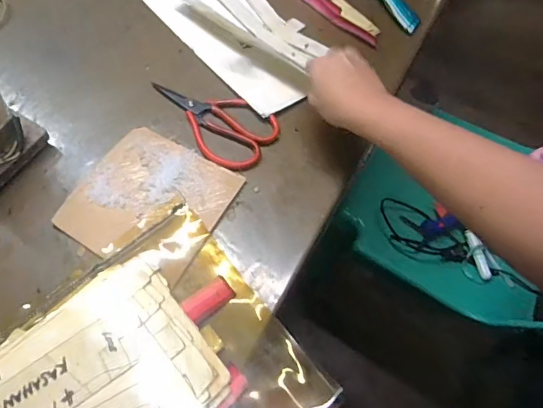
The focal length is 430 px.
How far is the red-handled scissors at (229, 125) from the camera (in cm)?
53.2
